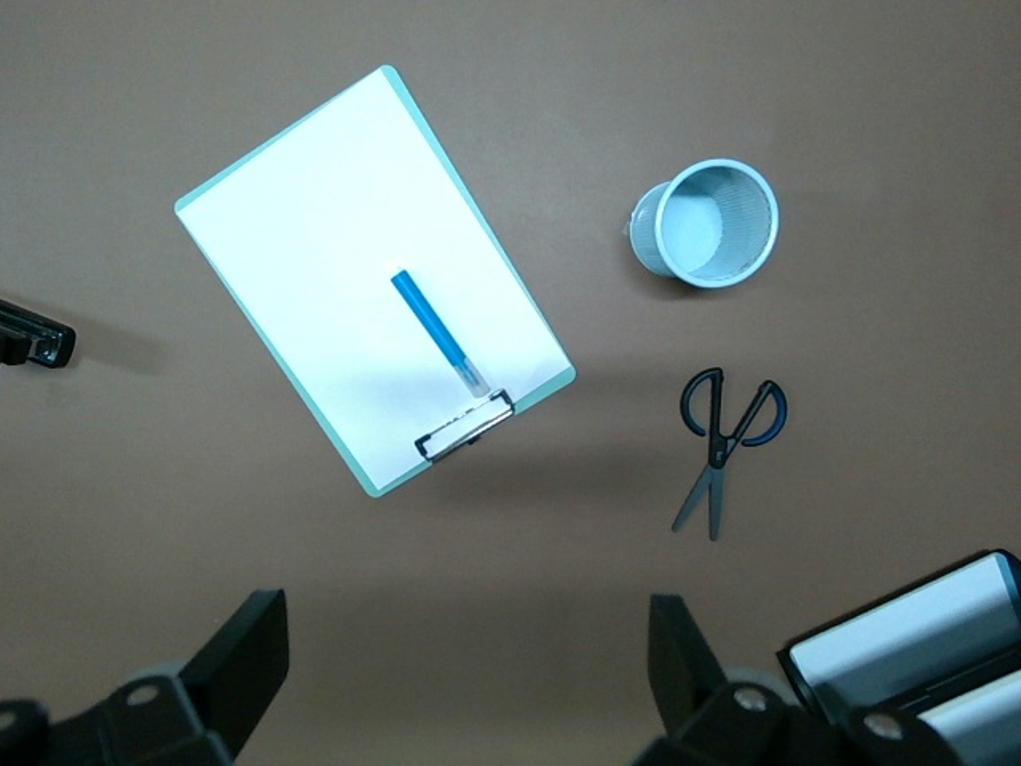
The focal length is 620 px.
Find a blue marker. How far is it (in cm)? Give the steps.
Location: (406, 286)
Endpoints: (397, 274), (483, 394)
Apparent span = √((483 − 397)² + (394 − 274)²) = 148 px
Real span ≈ 12.9 cm
Distance = focal length × real span ÷ apparent span = 620 × 12.9 ÷ 148 = 54.0 cm
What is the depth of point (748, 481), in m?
0.576
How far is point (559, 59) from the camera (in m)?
0.511
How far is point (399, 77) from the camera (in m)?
0.510
